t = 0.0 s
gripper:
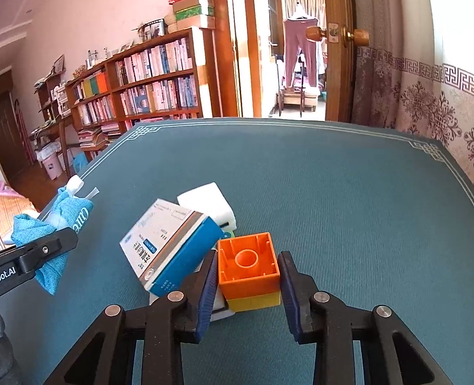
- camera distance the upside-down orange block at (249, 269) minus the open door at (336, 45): -29.8 cm.
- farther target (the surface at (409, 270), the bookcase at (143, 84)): The bookcase at (143, 84).
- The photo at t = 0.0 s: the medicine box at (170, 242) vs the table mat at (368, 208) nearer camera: The medicine box.
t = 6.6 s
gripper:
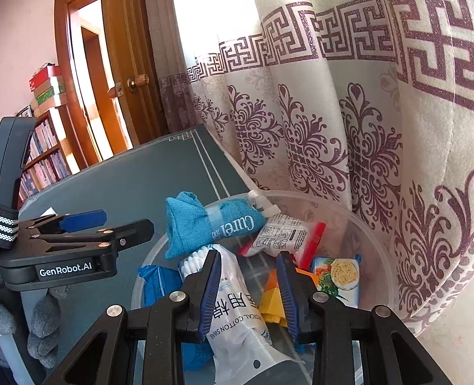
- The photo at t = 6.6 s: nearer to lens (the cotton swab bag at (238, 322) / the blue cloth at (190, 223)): The cotton swab bag.
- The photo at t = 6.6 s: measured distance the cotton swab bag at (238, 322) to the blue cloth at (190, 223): 10.0 cm.
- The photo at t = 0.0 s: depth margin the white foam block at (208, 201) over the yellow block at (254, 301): 9.4 cm.
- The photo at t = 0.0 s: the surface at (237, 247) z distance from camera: 11.8 cm.
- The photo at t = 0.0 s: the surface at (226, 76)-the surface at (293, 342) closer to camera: The surface at (293, 342).
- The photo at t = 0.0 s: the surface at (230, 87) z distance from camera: 128.7 cm.
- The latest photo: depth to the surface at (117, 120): 220.8 cm.
